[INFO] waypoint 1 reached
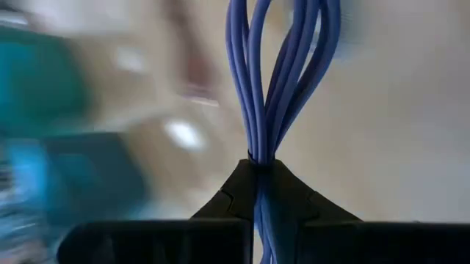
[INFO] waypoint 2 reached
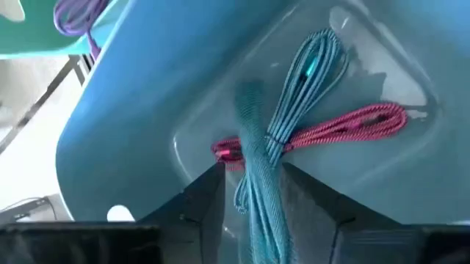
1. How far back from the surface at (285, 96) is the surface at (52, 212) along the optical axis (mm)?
2129 mm
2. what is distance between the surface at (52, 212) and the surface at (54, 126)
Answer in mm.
913 mm
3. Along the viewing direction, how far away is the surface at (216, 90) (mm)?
238 mm
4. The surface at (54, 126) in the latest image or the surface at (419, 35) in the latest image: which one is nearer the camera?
The surface at (419, 35) in the latest image
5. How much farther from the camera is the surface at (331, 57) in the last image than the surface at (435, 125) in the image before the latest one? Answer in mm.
43 mm
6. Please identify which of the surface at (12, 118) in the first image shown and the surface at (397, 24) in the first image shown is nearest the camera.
The surface at (397, 24) in the first image shown
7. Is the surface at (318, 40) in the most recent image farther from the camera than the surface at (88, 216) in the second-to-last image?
Nope
